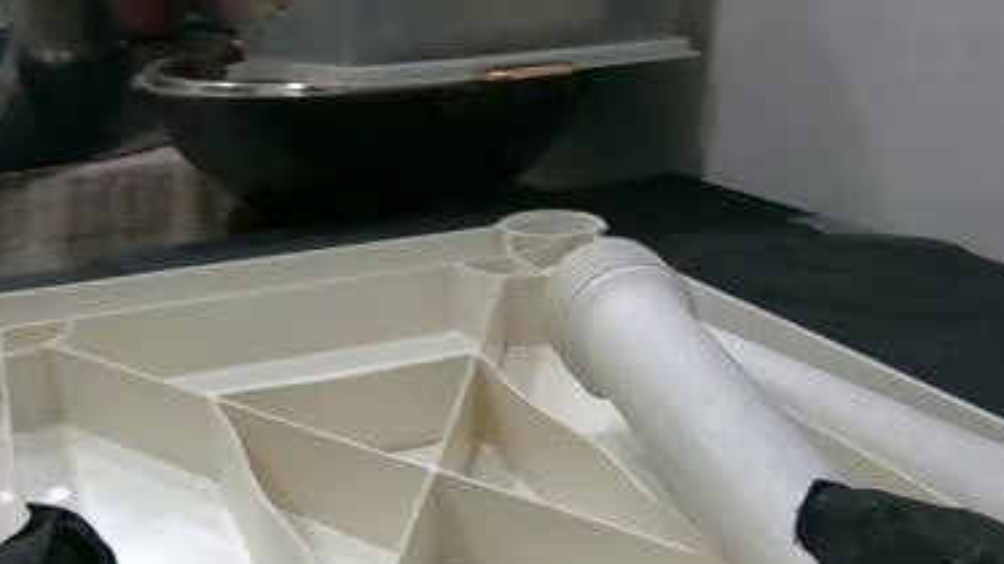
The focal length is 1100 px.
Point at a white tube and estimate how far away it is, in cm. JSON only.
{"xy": [632, 339], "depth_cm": 30.7}
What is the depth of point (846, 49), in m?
0.65
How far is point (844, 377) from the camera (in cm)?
36.2
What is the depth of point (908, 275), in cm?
55.3
